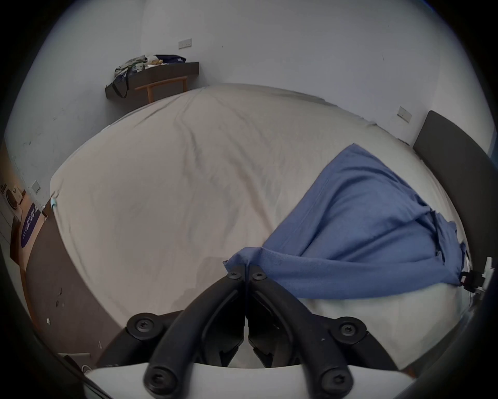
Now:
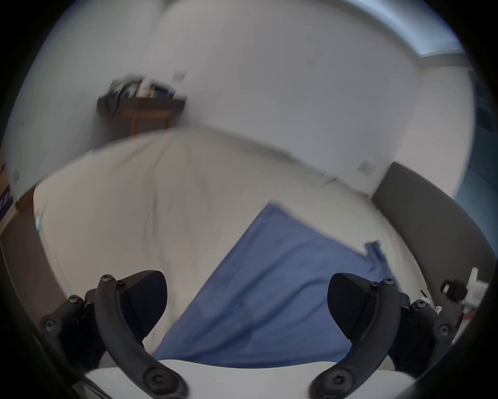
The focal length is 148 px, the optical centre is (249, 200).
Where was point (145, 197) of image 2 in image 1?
[178, 137]
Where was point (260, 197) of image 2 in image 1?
[311, 129]
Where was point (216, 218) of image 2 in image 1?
[271, 144]
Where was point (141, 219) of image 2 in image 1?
[176, 155]
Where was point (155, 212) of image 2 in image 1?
[193, 146]
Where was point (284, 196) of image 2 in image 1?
[335, 131]
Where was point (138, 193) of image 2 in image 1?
[168, 135]
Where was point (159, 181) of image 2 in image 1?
[192, 122]
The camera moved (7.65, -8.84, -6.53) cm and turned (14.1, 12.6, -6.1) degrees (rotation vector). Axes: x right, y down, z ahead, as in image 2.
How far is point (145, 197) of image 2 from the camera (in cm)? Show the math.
In image 1: (178, 137)
Lens distortion: too large to triangulate
Depth by eye ~ 35.4 cm
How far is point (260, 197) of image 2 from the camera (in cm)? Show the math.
In image 1: (311, 129)
Lens distortion: too large to triangulate
Depth by eye ~ 55.6 cm
